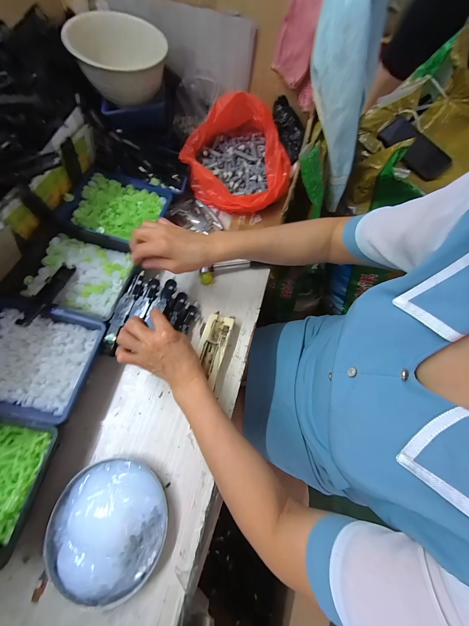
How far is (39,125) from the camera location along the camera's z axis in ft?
1.102

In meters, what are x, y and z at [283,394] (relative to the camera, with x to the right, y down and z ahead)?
(0.105, 0.174, 0.493)

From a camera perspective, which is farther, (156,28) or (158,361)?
(156,28)

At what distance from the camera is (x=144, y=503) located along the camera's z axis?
0.975 feet

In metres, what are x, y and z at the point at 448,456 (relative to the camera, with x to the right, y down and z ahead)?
(0.147, 0.098, 0.159)

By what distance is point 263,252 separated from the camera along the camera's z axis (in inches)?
13.80

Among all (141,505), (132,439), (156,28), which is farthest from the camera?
(156,28)

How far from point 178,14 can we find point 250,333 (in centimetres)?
60.3

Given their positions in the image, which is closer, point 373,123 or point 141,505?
point 141,505

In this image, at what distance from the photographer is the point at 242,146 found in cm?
54.5

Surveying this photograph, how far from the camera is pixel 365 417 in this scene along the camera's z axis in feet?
0.778

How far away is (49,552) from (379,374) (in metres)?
0.441

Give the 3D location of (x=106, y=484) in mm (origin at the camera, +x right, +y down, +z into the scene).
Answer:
(-167, 223, 301)

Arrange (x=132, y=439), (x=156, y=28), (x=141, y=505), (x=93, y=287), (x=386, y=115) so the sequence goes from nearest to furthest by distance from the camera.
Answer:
(x=141, y=505)
(x=132, y=439)
(x=93, y=287)
(x=156, y=28)
(x=386, y=115)

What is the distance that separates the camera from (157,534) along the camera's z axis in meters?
0.300

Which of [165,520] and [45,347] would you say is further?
[45,347]

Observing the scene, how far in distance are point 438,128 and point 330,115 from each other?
0.385m

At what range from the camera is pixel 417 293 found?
0.736 ft

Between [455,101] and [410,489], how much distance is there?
0.813 metres

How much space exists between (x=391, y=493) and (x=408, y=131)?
747 mm

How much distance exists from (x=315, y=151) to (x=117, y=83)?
0.367 meters

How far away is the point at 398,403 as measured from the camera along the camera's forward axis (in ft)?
0.715

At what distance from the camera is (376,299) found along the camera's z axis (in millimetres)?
266
